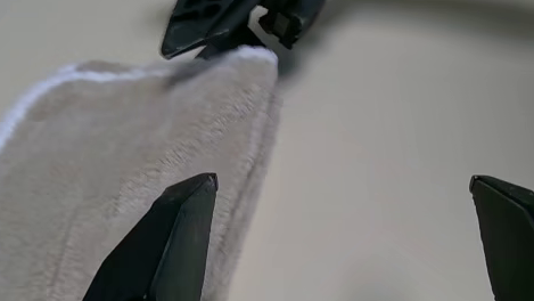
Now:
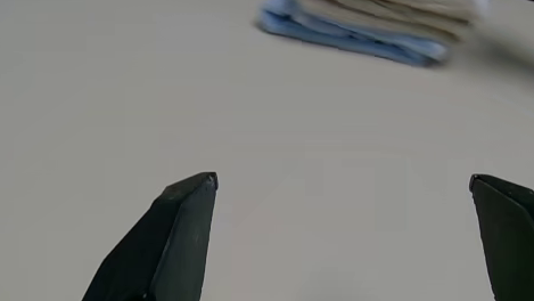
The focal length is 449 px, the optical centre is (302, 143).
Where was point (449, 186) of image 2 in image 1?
[307, 65]
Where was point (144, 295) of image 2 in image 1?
on the gripper
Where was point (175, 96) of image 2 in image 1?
[33, 61]
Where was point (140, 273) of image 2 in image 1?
on the gripper
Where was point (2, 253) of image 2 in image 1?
out of view
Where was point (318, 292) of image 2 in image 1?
hidden
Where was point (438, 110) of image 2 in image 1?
out of view
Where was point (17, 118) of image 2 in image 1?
out of view
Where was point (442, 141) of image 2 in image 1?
hidden
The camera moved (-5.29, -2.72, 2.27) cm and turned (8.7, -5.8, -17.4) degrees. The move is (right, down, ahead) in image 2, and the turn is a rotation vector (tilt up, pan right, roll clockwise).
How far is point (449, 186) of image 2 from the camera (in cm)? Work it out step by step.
In image 1: (307, 65)
Lens distortion: small
With the camera's turn undone = (307, 65) rotated by (-8.7, 5.8, 17.4) degrees = (364, 144)
Parallax in x = 364 − 449 = -85 px
Pixels from centre = 364 − 302 = 62 px
Depth = (focal length × move right − pixels from centre × move ahead) / parallax = (449 × (-5.29) − 62 × 2.27) / (-85) = (-2375.21 − 140.74) / (-85) = -2515.95 / (-85) = 29.6 cm
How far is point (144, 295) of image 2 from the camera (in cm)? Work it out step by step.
In image 1: it moves with the camera, so can't triangulate
Depth ≈ 7.5 cm
